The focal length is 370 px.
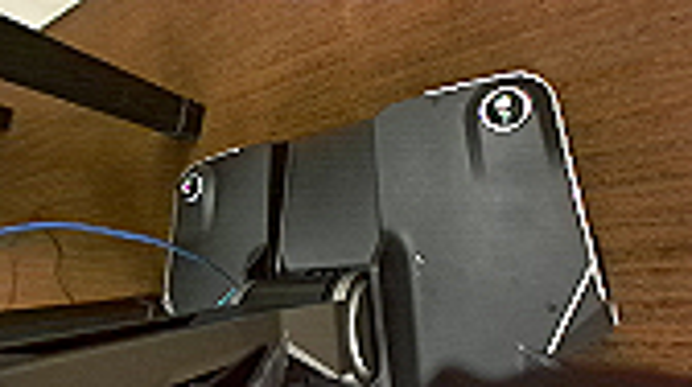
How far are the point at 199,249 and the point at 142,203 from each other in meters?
0.55

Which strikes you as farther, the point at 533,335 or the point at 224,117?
the point at 224,117

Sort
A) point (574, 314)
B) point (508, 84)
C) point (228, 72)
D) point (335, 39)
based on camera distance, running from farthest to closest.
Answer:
point (228, 72)
point (335, 39)
point (508, 84)
point (574, 314)

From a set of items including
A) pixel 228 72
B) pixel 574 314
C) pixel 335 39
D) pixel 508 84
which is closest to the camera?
pixel 574 314

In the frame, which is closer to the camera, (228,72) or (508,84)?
(508,84)

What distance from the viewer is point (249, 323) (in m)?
0.26

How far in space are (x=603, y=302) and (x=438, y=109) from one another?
287 mm

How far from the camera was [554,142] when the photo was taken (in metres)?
0.43

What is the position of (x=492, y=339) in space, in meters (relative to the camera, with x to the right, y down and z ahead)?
(0.161, 0.161, 0.409)

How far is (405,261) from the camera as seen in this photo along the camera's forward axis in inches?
18.24

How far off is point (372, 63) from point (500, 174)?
0.42 metres

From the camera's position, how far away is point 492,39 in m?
0.62

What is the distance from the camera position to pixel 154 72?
1.12 meters

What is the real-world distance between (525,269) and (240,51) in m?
0.88

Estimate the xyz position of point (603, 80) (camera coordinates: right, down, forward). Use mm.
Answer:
(353, -155, 508)

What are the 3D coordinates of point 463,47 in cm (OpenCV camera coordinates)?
(21.7, -26.9, 68.3)

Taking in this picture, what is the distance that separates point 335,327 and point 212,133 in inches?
30.89

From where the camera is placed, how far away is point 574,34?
1.790 ft

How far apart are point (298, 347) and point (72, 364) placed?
0.608 feet

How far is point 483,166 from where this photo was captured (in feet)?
1.48

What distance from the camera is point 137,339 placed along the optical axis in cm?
19.2

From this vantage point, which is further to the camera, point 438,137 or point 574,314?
point 438,137

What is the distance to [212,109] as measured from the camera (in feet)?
3.32
